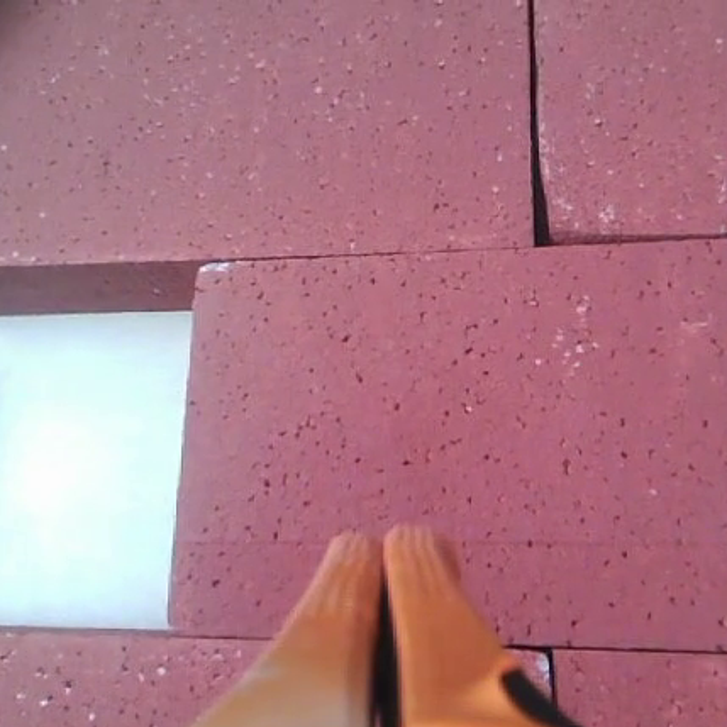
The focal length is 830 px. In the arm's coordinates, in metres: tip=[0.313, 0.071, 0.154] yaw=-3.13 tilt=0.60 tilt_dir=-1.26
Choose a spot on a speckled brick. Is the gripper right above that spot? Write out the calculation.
Speckled brick: at (670, 441)
Spot straight below the gripper: (465, 575)
Error right in the picture ≈ 0.058 m
Error up in the picture ≈ 0.039 m
Picture right, in the arm's axes = (cos(yaw), sin(yaw)) = (cos(-3.13), sin(-3.13)) = (-1.000, -0.012)
Picture up, in the arm's axes = (-sin(yaw), cos(yaw)) = (0.012, -1.000)
Move = error right · picture right + error up · picture up = 0.058 · (-1.000, -0.012) + 0.039 · (0.012, -1.000) = (-0.058, -0.040) m
New position = tip + move = (0.313, 0.071) + (-0.058, -0.040) = (0.255, 0.031) m
Distance to move = √((-0.058)² + (-0.040)²) = 0.070 m
Lined up (within 0.02 m)? 0.070 ≥ 0.02, so no
